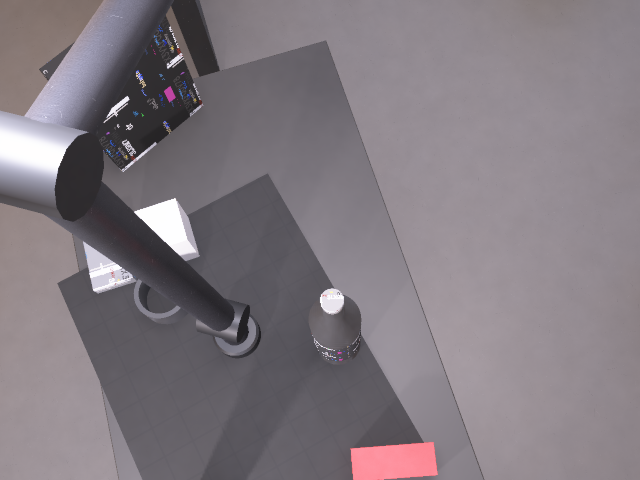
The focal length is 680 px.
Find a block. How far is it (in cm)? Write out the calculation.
Position in the image: (394, 461)
Edges: (352, 465), (435, 458)
Apparent size = sqrt((435 - 352)**2 + (465 - 458)**2) = 83 px
True size ~ 12.6 cm
Distance from the camera = focal length * true size / apparent size = 680 * 12.6 / 83 = 103.2 cm
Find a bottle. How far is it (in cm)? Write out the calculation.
Position in the image: (336, 327)
Edges: (310, 327), (360, 327)
Apparent size = 360 - 310 = 50 px
True size ~ 7.1 cm
Distance from the camera = focal length * true size / apparent size = 680 * 7.1 / 50 = 96.6 cm
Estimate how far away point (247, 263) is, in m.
1.204
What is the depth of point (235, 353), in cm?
111.9
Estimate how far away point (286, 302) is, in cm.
117.8
